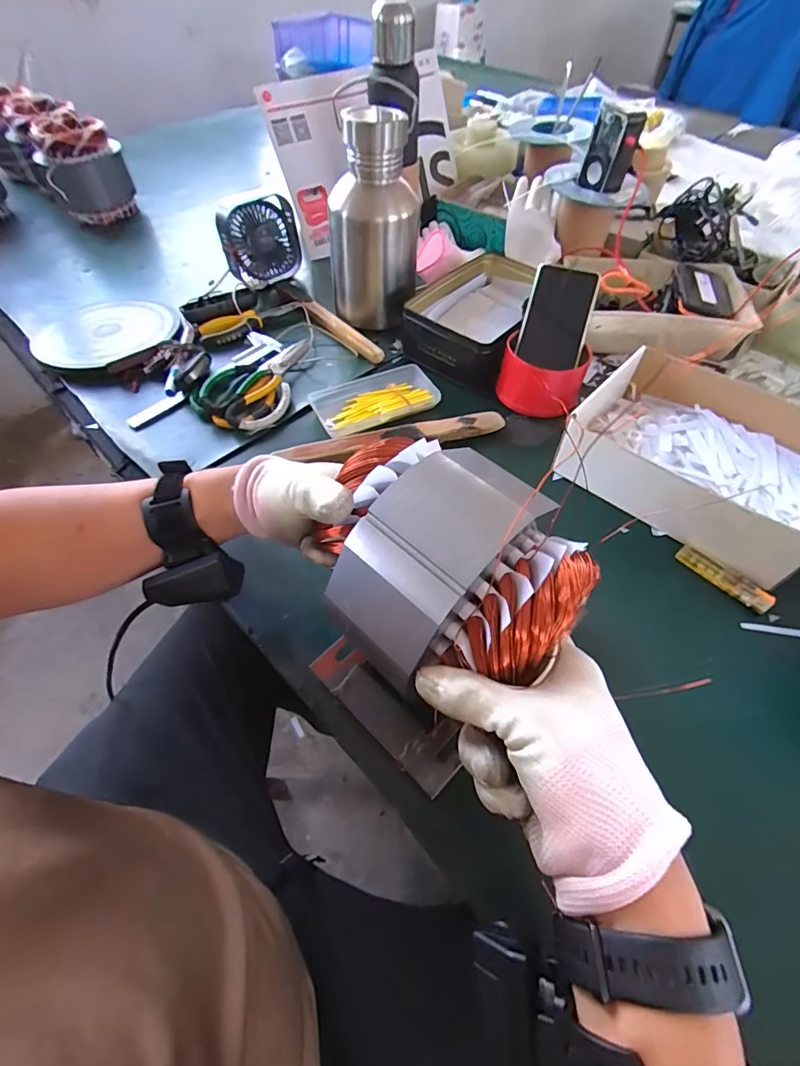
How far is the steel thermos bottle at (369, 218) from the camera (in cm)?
61.9
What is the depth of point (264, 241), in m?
0.70
